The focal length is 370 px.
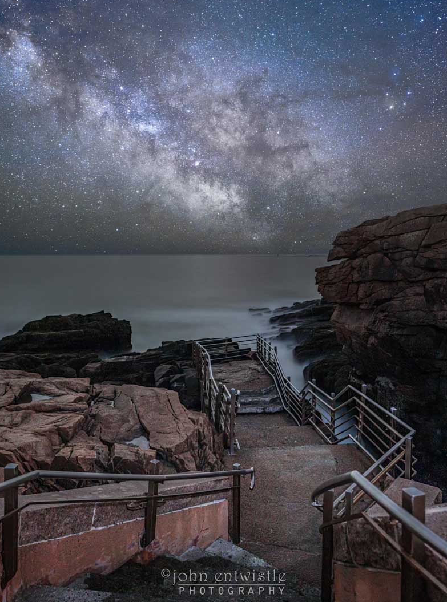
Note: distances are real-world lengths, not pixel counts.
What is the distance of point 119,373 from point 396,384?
13.2 meters

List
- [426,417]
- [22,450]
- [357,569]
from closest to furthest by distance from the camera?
1. [357,569]
2. [22,450]
3. [426,417]

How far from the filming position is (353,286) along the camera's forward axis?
18117mm

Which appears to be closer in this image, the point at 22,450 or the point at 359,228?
the point at 22,450

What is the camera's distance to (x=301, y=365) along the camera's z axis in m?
27.8

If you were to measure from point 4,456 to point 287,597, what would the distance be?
3536 millimetres

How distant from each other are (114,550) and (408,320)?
15155 millimetres

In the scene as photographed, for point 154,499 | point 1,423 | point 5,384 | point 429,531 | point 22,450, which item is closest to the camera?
point 429,531

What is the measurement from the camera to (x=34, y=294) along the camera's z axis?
7641 cm

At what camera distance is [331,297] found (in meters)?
18.9

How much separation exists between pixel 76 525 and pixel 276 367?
12.1m

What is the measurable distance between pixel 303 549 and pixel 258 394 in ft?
28.1

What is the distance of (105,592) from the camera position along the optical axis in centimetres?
257

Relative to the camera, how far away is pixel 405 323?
15.7m

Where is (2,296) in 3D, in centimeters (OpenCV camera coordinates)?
(-4303, -83, 7234)

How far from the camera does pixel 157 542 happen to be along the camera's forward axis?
3.41 meters

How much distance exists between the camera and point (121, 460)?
200 inches

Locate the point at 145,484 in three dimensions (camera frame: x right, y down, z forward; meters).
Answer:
(-0.85, 1.99, 4.02)

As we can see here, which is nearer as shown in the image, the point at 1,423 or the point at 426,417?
the point at 1,423

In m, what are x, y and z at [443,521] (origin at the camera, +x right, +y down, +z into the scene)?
(1.14, 1.15, 1.93)

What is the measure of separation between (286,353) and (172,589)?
3069cm

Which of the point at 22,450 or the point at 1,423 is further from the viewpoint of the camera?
the point at 1,423

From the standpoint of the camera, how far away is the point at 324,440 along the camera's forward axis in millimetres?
8687
